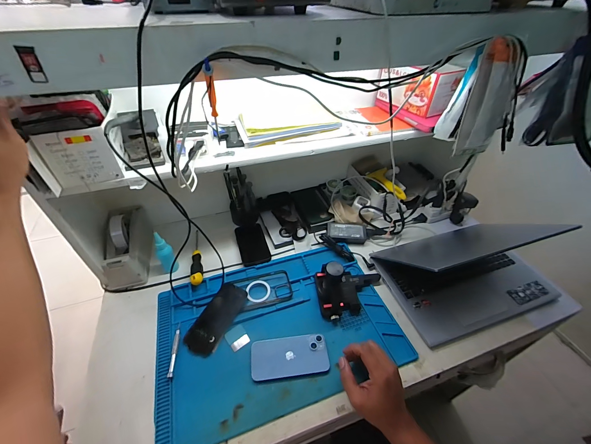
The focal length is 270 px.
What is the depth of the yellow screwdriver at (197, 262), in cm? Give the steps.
Edges: (197, 230), (194, 287)
Real span across the view ≈ 14.5 cm
Apparent span = sqrt((197 - 194)^2 + (287 - 230)^2) = 57 px
Distance from the camera = focal length * real span / apparent span = 270 * 14.5 / 57 = 68.7 cm
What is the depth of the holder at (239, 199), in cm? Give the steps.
Edges: (236, 167), (247, 225)
Real span across the view ≈ 16.8 cm
Apparent span = sqrt((247 - 236)^2 + (225 - 167)^2) = 59 px
Distance from the camera = focal length * real span / apparent span = 270 * 16.8 / 59 = 76.9 cm
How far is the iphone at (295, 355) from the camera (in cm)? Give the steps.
Edges: (250, 362), (328, 351)
Real span across the view ≈ 15.2 cm
Apparent span = sqrt((328 - 250)^2 + (362 - 351)^2) = 79 px
Distance from the camera = focal length * real span / apparent span = 270 * 15.2 / 79 = 51.9 cm
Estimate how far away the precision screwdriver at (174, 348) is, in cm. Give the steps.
Edges: (179, 324), (169, 379)
Real span across the view ≈ 10.9 cm
Apparent span = sqrt((179 - 169)^2 + (379 - 324)^2) = 56 px
Distance from the camera = focal length * real span / apparent span = 270 * 10.9 / 56 = 52.6 cm
